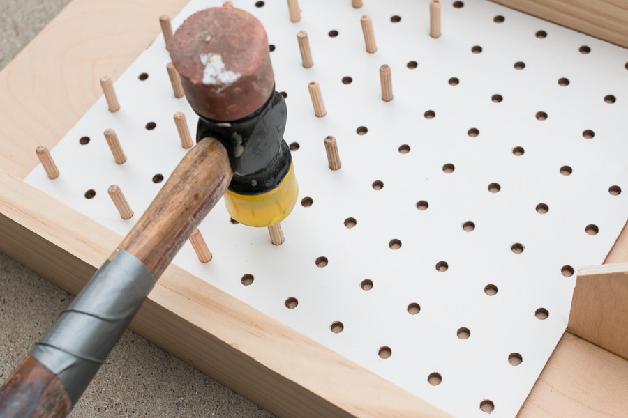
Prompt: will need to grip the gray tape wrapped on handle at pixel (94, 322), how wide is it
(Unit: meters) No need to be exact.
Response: About 0.03 meters

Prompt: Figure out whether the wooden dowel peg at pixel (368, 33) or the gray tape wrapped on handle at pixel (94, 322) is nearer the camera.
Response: The gray tape wrapped on handle

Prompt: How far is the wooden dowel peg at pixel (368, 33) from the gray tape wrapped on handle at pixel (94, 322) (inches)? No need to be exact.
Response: About 15 inches

